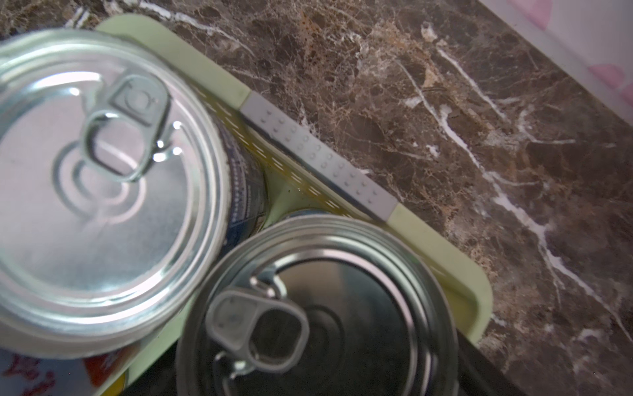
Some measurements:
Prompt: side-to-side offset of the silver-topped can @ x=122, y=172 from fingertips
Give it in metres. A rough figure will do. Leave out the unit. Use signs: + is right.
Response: -0.06

